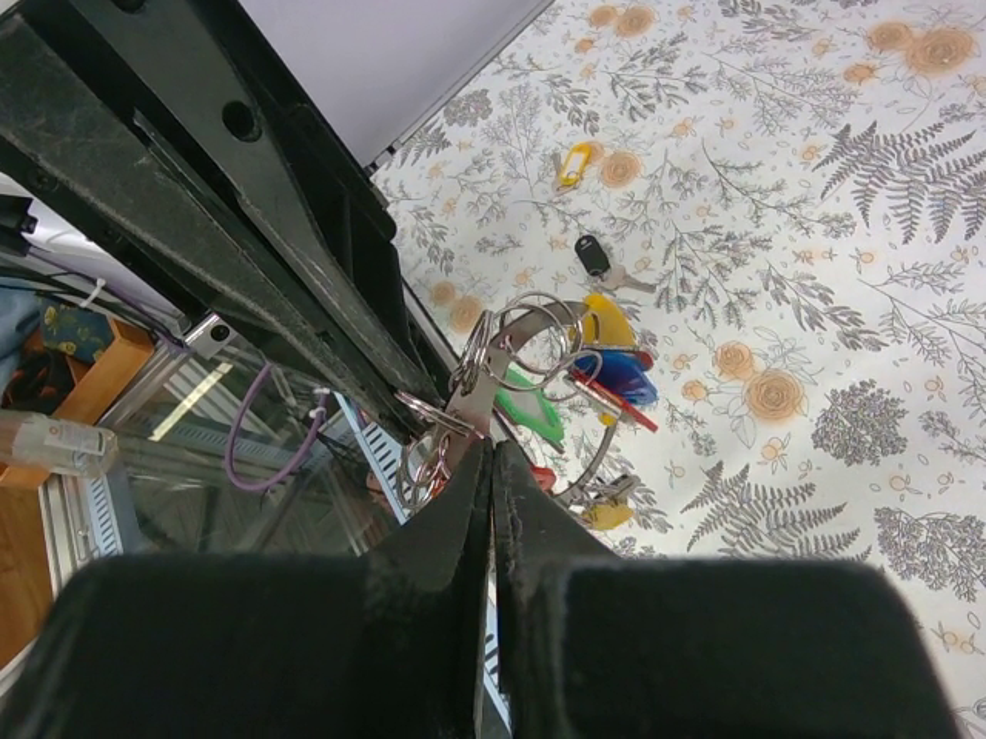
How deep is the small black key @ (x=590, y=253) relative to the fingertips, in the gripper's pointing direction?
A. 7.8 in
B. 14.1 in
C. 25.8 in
B
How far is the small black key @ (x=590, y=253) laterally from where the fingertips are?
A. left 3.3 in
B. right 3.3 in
B
